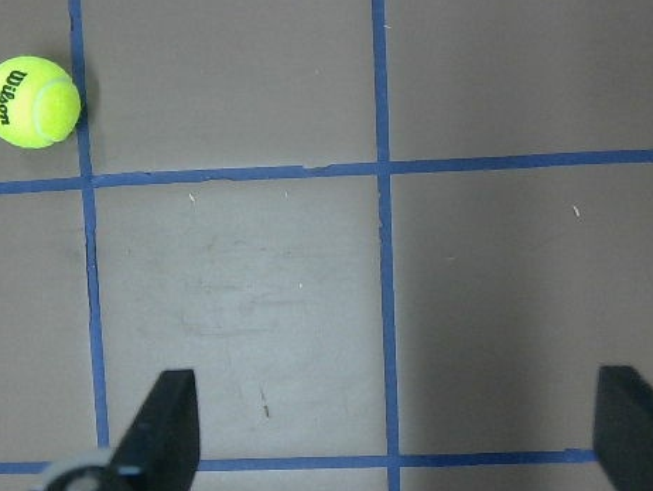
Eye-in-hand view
Next, the distance between the surface at <185, 486> and the surface at <534, 224>. Measure in mm. Answer in a sentence.
The straight-line distance between the surface at <185, 486> and the surface at <534, 224> is 426 millimeters.
Next, the distance between the surface at <297, 268> and the surface at <324, 71>. Measure in mm. Answer in a sentence.
The straight-line distance between the surface at <297, 268> and the surface at <324, 71> is 157 millimeters.
Next, the distance between the surface at <233, 487> and the surface at <307, 241>. Measure in mm. Answer in a sentence.
The straight-line distance between the surface at <233, 487> and the surface at <307, 241> is 207 millimeters.
distance from camera to the surface at <297, 268>? Measure in mm. Answer in a sentence.
The picture puts the surface at <297, 268> at a depth of 523 millimeters.
Can you tell how far the surface at <185, 486> is from the camera? Measure in mm. Answer in a sentence.
The distance from the camera to the surface at <185, 486> is 134 millimeters.
I want to know how far the surface at <233, 487> is from the camera. Measure in mm. Answer in a sentence.
Along the camera's viewing axis, the surface at <233, 487> is 535 millimeters out.
